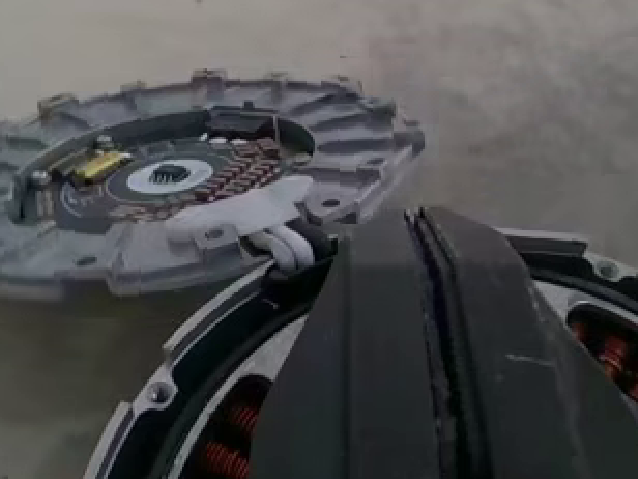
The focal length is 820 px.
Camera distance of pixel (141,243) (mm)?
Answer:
118 millimetres
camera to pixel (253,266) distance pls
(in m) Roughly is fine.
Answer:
0.11 metres
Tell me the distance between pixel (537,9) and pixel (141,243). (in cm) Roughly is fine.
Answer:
14 centimetres
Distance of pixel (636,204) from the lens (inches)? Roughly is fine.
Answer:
6 inches
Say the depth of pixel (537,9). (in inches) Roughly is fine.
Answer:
8 inches
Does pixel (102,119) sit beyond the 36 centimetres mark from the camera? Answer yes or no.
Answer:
no
